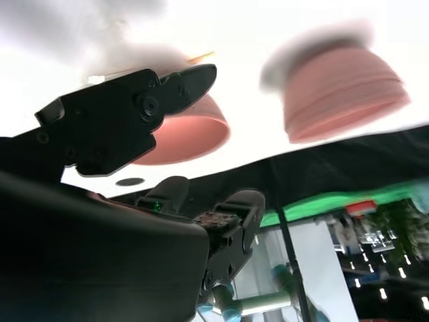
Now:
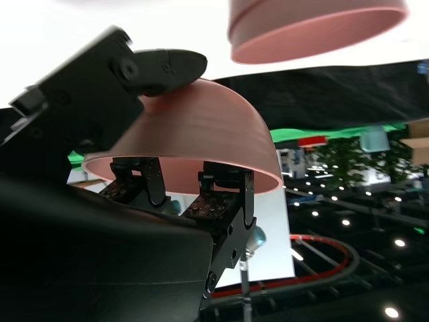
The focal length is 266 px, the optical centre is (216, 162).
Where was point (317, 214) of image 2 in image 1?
[386, 296]
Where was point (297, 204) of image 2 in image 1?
[359, 285]
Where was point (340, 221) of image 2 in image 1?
[418, 305]
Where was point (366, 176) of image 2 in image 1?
out of view
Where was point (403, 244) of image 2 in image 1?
out of view
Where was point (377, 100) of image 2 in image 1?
[419, 159]
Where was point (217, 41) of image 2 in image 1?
[266, 128]
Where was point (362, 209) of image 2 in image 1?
out of view
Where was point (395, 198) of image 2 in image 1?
out of view
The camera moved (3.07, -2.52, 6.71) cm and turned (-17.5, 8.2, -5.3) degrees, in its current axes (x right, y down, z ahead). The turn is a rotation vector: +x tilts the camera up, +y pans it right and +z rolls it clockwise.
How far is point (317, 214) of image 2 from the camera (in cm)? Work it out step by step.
Same point in image 1: (386, 296)
Lens distortion: small
Without the rotation = (386, 296) rotated by (17.5, -8.2, 5.3) degrees = (316, 210)
Disparity in y = 210 - 214 = -4 px, too small to triangulate
Estimated depth: about 547.7 cm
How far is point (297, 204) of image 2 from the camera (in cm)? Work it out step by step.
Same point in image 1: (359, 285)
Lens distortion: small
Without the rotation = (359, 285) rotated by (17.5, -8.2, 5.3) degrees = (297, 201)
Disparity in y = 201 - 204 = -3 px, too small to triangulate
Estimated depth: about 572.3 cm
